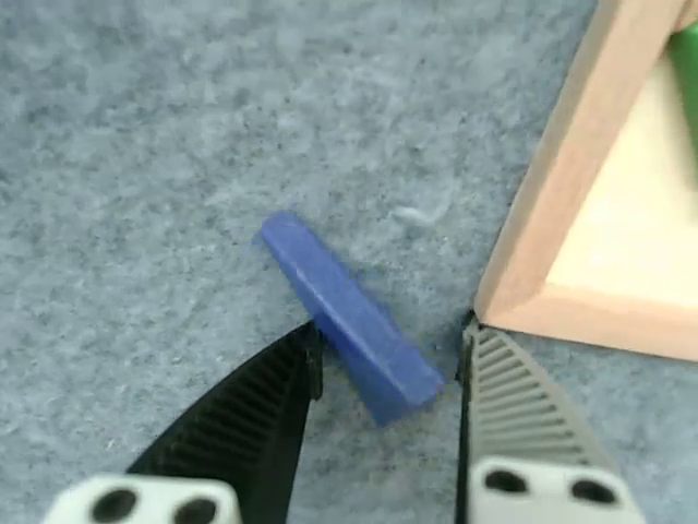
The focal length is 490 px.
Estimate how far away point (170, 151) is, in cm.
9.7
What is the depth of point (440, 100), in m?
0.094
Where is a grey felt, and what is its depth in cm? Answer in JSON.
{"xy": [164, 122], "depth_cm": 9.4}
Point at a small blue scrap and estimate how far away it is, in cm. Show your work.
Pixel: (394, 379)
Edge pixels: (294, 215), (415, 409)
Apparent size = √((415 − 294)² + (409 − 215)²) = 229 px
True size ≈ 5.1 cm
Distance from the camera = focal length × true size / apparent size = 490 × 5.1 / 229 = 10.9 cm
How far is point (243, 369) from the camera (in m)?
0.104
